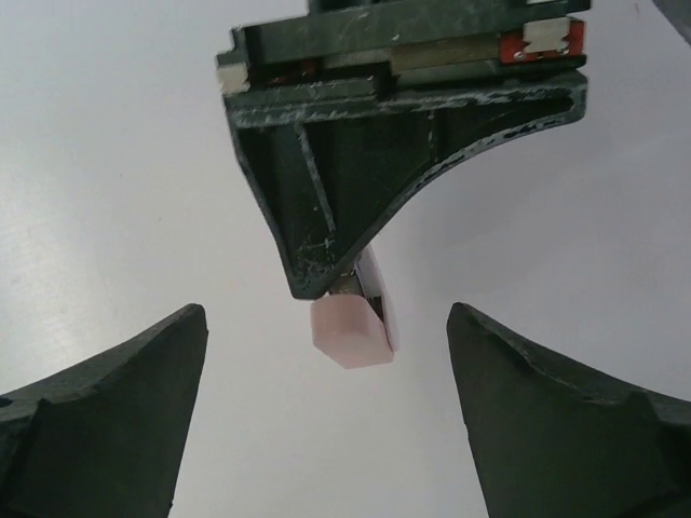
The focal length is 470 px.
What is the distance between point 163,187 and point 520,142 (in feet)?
0.83

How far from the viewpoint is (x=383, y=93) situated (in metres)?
0.12

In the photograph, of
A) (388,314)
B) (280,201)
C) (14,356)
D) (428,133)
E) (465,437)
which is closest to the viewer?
(428,133)

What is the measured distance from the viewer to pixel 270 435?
301 millimetres

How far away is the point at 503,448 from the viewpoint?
0.10m

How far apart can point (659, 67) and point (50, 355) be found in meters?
0.48

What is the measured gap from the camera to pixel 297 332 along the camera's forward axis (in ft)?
1.01

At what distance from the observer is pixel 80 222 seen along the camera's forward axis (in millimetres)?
289

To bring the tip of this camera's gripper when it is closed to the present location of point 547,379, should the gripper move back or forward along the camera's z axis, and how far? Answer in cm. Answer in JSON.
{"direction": "back", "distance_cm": 6.2}

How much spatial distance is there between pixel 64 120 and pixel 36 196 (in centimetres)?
5.2

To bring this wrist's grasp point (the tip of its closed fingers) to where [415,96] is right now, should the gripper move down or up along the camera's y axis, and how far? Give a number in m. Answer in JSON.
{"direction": "up", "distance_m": 0.059}

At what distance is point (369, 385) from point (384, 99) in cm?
22.9

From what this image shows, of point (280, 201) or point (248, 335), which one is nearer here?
point (280, 201)

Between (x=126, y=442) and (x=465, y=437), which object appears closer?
(x=126, y=442)

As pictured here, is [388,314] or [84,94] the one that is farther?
[84,94]

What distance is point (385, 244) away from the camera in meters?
0.32

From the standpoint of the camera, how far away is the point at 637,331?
0.35 m

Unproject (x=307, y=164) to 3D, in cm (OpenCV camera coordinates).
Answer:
(-1.3, -3.1, 15.3)

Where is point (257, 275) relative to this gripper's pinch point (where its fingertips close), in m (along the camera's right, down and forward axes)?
(-0.052, -0.006, 0.156)

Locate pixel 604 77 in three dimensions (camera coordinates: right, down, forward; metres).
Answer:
(0.195, -0.137, 0.353)

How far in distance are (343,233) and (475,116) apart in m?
0.06

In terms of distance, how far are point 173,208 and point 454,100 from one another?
0.23 metres

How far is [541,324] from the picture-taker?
0.34 m

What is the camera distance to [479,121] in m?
0.12

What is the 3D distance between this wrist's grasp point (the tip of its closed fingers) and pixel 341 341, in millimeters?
35

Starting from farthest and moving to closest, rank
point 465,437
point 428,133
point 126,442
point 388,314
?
point 465,437 > point 388,314 > point 428,133 > point 126,442

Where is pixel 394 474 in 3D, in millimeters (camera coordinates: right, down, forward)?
(33, 145, 313)
